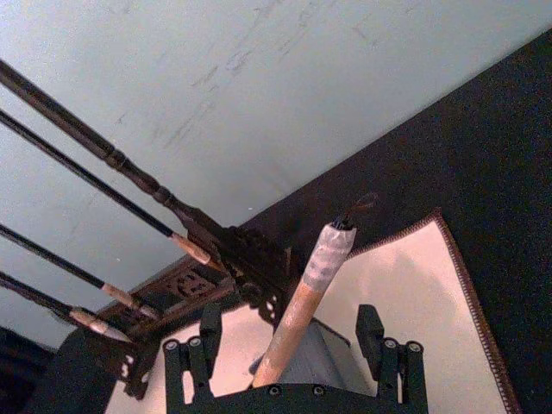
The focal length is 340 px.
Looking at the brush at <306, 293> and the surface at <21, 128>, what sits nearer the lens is the brush at <306, 293>.
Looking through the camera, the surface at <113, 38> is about 13.7 inches away.
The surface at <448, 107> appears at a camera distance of 13.3 inches.
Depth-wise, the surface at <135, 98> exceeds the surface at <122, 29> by 2.0 inches.
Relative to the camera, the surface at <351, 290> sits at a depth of 11.2 inches.
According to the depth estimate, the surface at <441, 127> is 12.9 inches from the camera.
